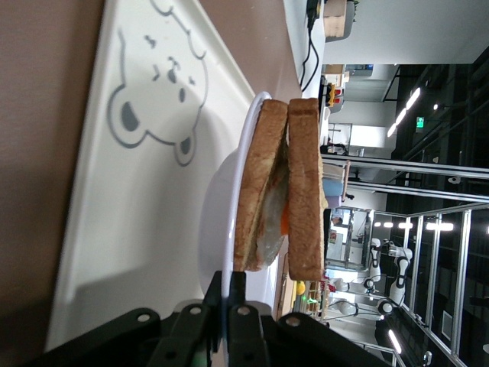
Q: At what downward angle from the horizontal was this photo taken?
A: 17 deg
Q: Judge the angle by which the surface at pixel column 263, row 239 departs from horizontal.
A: 35 deg
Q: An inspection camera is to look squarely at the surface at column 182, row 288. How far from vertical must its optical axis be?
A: 0 deg
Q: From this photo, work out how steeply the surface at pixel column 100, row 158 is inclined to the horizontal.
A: 3 deg
